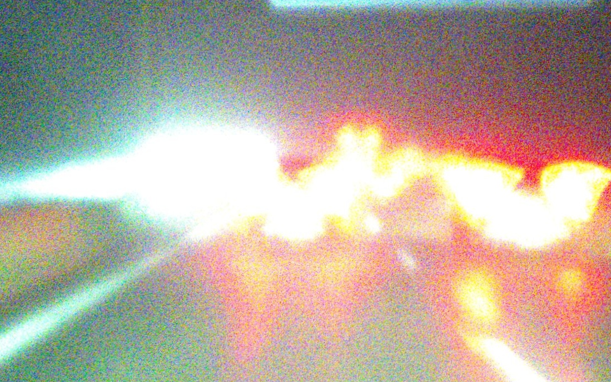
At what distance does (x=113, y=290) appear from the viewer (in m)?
22.2

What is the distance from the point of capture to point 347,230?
29.7m

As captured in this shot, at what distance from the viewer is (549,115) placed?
54.2m

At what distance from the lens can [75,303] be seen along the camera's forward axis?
20.1 m

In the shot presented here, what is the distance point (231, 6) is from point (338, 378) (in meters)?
41.2

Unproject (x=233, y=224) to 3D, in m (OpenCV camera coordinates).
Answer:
(-1.12, 0.52, 29.63)

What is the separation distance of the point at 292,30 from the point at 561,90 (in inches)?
309

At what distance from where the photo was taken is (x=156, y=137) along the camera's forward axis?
54.1m

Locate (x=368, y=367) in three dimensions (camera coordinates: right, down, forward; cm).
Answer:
(47, 129, 1404)

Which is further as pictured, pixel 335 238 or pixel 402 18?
pixel 402 18

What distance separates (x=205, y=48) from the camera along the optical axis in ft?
177

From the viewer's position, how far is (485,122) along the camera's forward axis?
177ft

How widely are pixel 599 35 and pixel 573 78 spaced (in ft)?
4.68

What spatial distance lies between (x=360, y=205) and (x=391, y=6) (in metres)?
24.7

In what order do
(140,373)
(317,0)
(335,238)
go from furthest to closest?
(317,0), (335,238), (140,373)

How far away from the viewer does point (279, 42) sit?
5402 cm

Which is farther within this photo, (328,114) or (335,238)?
(328,114)

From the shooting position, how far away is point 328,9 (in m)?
53.8

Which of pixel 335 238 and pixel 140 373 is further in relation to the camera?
pixel 335 238

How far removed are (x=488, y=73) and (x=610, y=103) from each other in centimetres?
358

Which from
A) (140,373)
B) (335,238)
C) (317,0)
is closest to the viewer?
(140,373)

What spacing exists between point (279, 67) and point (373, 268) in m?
24.7

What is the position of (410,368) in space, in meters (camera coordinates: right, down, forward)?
(0.77, 1.29, 14.01)
